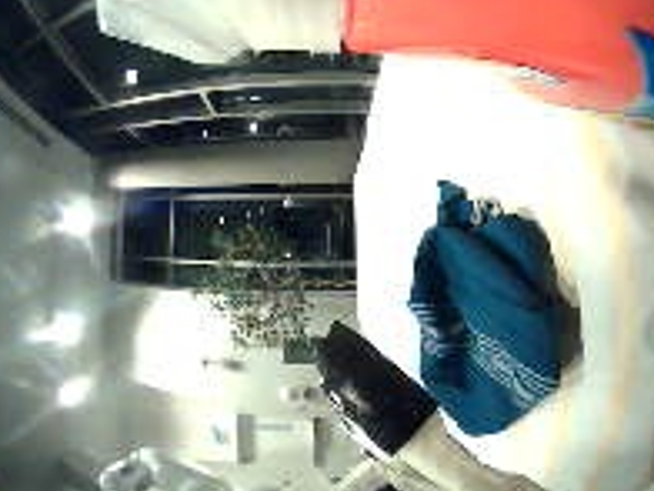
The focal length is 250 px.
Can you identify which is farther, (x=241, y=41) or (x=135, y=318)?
(x=135, y=318)

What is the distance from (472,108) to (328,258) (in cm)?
370.6

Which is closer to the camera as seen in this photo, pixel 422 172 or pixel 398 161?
pixel 422 172

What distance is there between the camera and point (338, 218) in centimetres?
405.6

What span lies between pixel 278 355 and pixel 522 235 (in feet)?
11.896

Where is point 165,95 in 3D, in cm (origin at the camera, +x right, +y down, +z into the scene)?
(-163.3, -142.0, 196.3)

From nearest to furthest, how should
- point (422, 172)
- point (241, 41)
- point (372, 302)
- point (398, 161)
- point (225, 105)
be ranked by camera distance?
1. point (241, 41)
2. point (422, 172)
3. point (398, 161)
4. point (372, 302)
5. point (225, 105)

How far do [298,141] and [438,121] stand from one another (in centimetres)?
258.8

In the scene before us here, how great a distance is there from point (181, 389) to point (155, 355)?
0.633 meters

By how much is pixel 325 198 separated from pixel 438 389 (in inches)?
142.03

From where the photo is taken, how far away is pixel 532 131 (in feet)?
0.674

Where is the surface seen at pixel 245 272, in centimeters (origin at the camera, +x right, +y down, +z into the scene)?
(-84.0, 29.3, 260.4)

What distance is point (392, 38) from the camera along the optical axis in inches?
1.64

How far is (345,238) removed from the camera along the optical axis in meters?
4.039

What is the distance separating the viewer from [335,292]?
364.7 centimetres

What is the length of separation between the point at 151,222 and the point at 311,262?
2836 millimetres

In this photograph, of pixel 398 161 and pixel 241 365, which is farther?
pixel 241 365

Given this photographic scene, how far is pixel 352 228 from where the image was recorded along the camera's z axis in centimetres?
406.4

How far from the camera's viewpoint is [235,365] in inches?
131.49

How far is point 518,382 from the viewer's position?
18.5cm

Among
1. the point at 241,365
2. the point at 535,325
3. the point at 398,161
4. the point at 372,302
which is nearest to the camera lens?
the point at 535,325

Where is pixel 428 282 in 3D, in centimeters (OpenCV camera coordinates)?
(12.1, 4.7, 29.9)

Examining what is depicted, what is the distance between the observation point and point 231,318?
2532mm
